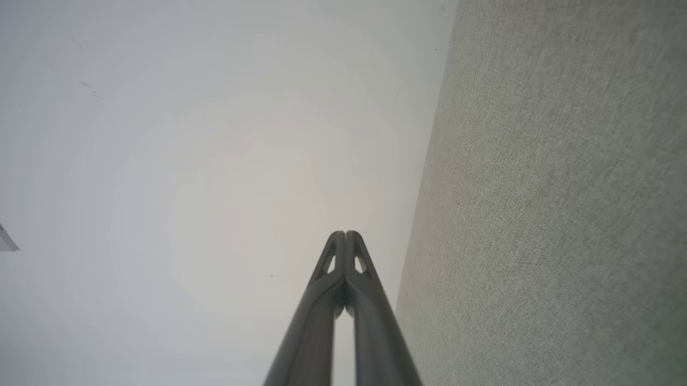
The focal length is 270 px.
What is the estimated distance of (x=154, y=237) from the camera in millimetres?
599

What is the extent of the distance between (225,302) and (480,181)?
27.72 inches

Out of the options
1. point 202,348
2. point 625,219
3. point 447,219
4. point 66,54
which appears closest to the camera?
point 625,219

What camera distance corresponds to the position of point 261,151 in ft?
1.77

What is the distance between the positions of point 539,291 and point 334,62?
47.1 cm

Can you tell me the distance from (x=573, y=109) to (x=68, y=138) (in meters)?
0.74

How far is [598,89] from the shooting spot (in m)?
0.12

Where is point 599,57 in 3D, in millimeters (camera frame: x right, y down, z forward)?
(125, -65, 123)

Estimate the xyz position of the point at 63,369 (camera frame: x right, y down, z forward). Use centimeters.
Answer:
(-81.8, 52.1, 72.0)

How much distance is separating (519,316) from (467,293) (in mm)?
67

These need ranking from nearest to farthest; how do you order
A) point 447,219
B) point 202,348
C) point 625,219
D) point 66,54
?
point 625,219, point 447,219, point 66,54, point 202,348

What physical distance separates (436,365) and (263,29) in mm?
571

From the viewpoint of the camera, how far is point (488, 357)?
0.21 meters

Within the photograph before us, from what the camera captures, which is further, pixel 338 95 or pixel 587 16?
pixel 338 95

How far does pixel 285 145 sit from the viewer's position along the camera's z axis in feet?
1.75

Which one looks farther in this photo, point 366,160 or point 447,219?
point 366,160

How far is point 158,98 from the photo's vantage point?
1.570ft

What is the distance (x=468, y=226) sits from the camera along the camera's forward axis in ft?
0.80

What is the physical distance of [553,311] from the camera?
0.488 ft

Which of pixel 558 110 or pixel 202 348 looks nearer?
pixel 558 110

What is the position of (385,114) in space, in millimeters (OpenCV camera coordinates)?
(88, -156, 541)

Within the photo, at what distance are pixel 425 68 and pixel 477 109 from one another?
320 mm

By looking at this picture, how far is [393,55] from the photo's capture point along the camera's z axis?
1.628ft
